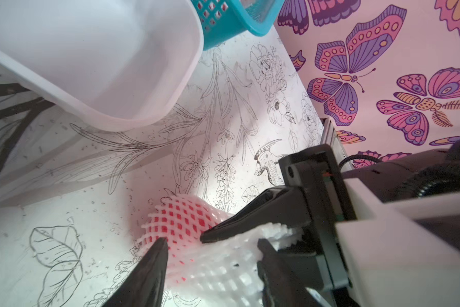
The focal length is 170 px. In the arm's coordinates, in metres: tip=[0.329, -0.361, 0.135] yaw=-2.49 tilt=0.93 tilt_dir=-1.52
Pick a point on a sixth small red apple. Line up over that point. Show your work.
Sixth small red apple: pixel (178, 223)
Where the gripper would land: (160, 228)
Gap right in the image ≈ 0.012 m
Gap up in the image ≈ 0.005 m
Image right, in the arm's axes = (cos(yaw), sin(yaw)) = (cos(-2.49), sin(-2.49)) = (-0.795, -0.606)
Image up, in the arm's axes = (-sin(yaw), cos(yaw)) = (0.606, -0.795)
Move = gap right × image right + gap up × image up = 0.012 × (-0.795, -0.606) + 0.005 × (0.606, -0.795) = (-0.007, -0.011) m
New position = tip + move = (0.329, -0.361) + (-0.007, -0.011) = (0.322, -0.372) m
Length of the move = √((-0.007)² + (-0.011)²) = 0.013 m
Lined up to begin with (within 0.02 m)? 0.013 < 0.02, so yes
